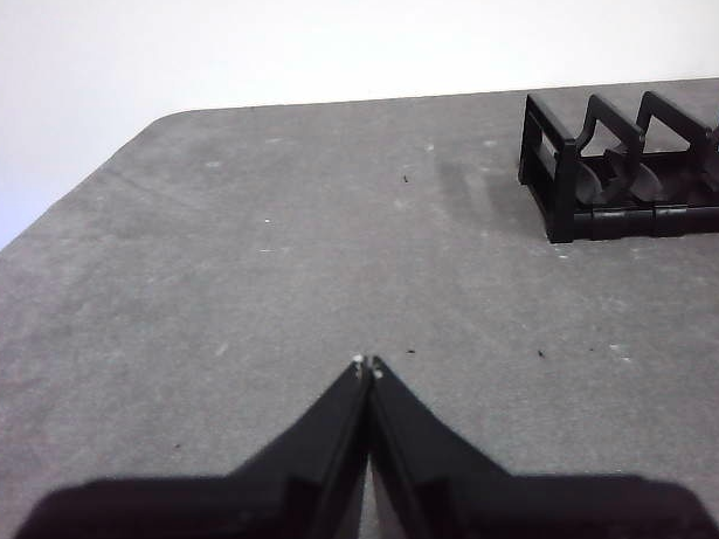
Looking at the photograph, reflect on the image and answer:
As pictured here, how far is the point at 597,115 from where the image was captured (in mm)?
435

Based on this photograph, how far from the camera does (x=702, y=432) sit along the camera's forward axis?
24.9 cm

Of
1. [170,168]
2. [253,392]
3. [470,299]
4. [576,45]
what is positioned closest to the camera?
[253,392]

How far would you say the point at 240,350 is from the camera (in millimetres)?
323

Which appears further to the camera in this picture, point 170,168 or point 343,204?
point 170,168

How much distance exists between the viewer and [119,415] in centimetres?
28.5

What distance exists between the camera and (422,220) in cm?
44.4

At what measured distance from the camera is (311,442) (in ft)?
0.290

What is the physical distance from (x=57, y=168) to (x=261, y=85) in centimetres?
34.8

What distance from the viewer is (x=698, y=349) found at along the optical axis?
29.5 cm

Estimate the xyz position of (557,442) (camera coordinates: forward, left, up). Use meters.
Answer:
(0.251, -0.093, -0.082)

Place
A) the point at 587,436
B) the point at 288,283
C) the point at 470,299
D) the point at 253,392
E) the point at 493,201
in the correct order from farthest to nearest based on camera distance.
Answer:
the point at 493,201
the point at 288,283
the point at 470,299
the point at 253,392
the point at 587,436

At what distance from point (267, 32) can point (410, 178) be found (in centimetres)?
35.3

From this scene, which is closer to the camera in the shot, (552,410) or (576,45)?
(552,410)

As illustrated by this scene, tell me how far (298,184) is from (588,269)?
285 millimetres

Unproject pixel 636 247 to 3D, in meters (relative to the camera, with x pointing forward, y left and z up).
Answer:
(0.385, -0.201, 0.016)

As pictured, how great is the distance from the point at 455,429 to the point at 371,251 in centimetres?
17.8

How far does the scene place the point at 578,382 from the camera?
281mm

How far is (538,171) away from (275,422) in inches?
12.30

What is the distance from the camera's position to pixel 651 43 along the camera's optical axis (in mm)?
709

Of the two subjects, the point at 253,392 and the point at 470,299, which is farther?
the point at 470,299

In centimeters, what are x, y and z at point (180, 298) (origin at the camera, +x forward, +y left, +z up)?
(37.4, 12.5, -2.0)

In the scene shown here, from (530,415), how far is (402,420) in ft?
0.630
